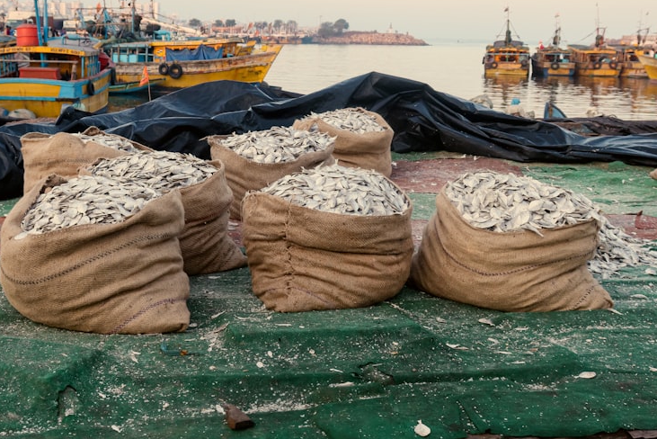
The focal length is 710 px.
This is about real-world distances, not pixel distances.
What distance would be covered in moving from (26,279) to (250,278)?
1199 millimetres

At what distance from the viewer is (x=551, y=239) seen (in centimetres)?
311

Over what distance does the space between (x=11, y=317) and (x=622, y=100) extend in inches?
1271

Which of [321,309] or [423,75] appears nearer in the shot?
[321,309]

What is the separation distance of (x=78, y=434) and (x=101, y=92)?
1503 centimetres

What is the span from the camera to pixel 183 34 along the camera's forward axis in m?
51.2

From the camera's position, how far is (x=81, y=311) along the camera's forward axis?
2805 millimetres

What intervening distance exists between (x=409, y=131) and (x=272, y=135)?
9.86 ft

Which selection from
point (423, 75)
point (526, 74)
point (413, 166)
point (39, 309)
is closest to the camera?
point (39, 309)

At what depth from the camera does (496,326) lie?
3.11 meters

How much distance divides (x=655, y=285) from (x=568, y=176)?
3.11m

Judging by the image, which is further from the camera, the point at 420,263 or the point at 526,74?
the point at 526,74

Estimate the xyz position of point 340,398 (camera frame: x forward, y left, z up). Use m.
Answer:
(2.52, -0.04, -0.63)

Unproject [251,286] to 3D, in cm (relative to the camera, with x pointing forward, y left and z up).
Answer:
(349, 38, -33)

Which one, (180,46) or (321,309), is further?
(180,46)

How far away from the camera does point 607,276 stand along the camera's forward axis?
148 inches

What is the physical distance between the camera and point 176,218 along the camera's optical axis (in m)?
3.03

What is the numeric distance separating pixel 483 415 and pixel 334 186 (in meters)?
1.22

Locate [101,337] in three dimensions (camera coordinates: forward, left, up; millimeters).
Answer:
(2788, 905, -471)

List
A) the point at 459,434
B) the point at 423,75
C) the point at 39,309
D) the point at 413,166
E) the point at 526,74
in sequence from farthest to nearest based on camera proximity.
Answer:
1. the point at 423,75
2. the point at 526,74
3. the point at 413,166
4. the point at 39,309
5. the point at 459,434

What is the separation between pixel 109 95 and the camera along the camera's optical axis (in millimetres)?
18966

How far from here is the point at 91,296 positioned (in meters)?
2.78

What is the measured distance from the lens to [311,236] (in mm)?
3067
